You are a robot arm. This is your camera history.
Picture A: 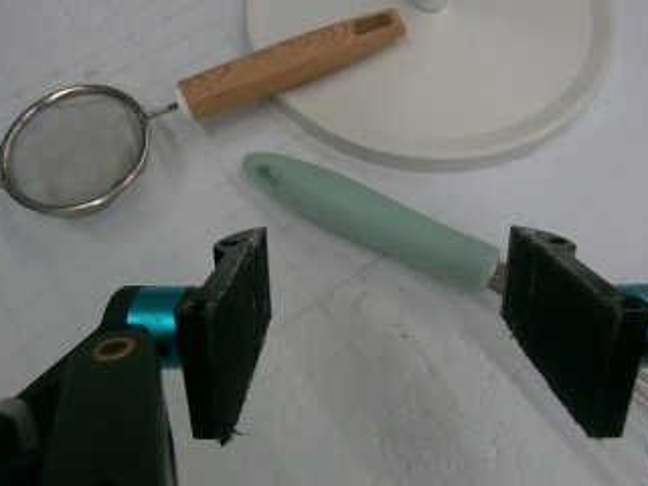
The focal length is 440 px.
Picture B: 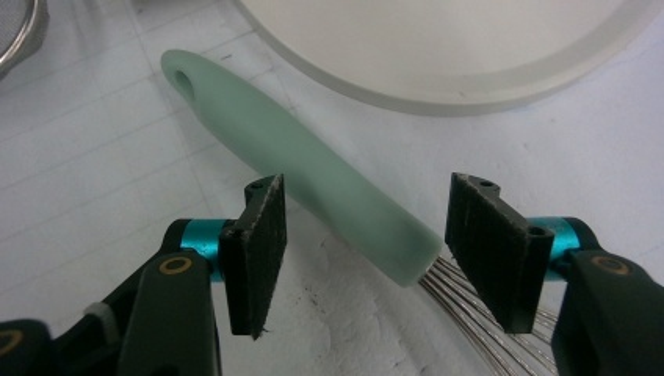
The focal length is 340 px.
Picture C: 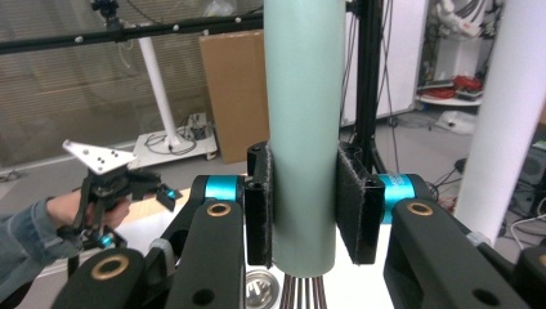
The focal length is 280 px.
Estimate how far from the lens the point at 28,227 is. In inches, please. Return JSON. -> {"value_in": 17.5}
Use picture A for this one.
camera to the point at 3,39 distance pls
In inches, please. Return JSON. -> {"value_in": 10.5}
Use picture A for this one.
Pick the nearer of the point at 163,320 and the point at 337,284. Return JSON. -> {"value": "point at 163,320"}
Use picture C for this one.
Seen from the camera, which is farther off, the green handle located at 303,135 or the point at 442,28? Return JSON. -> {"value": "point at 442,28"}
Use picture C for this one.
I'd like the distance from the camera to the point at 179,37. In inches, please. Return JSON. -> {"value_in": 90.6}
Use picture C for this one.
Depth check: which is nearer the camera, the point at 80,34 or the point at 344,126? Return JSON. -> {"value": "point at 80,34"}
